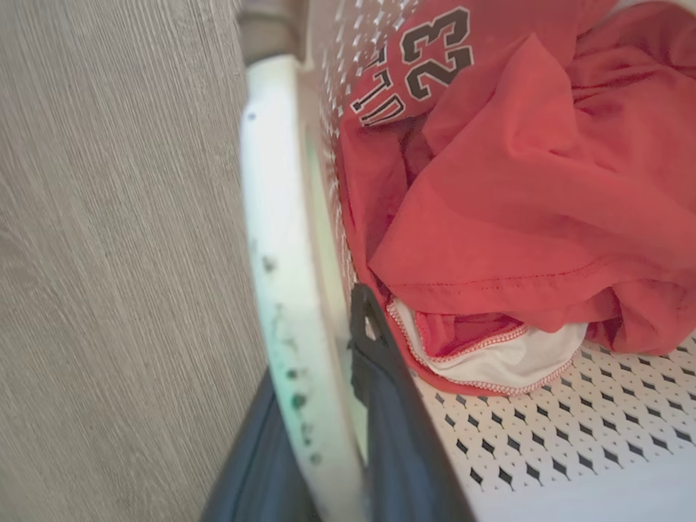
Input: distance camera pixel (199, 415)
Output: Approx. 358 mm.
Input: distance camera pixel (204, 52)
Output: Approx. 290 mm.
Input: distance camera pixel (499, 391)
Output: Approx. 177 mm.
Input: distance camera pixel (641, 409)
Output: Approx. 164 mm.
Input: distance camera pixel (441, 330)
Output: Approx. 171 mm.
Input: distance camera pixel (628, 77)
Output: Approx. 148 mm.
